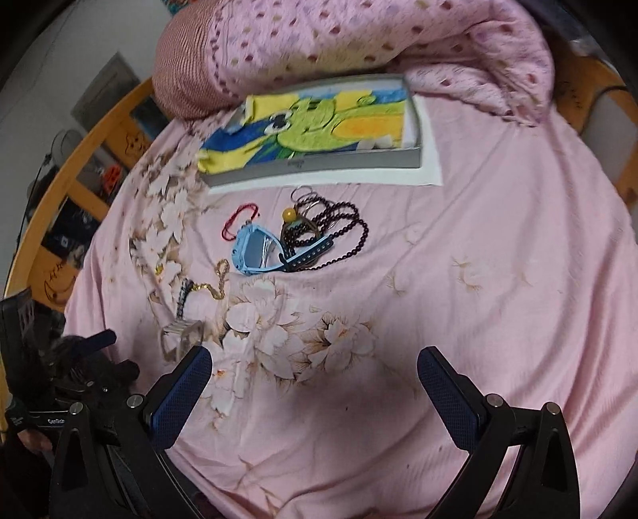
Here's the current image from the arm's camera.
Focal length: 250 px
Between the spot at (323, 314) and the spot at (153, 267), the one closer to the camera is the spot at (323, 314).
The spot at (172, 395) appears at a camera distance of 6.9cm.
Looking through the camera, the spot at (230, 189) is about 36.0cm away.
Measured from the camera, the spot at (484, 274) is 19.2cm away.
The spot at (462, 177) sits 24.2cm from the camera.
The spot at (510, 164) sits 21.7cm from the camera.
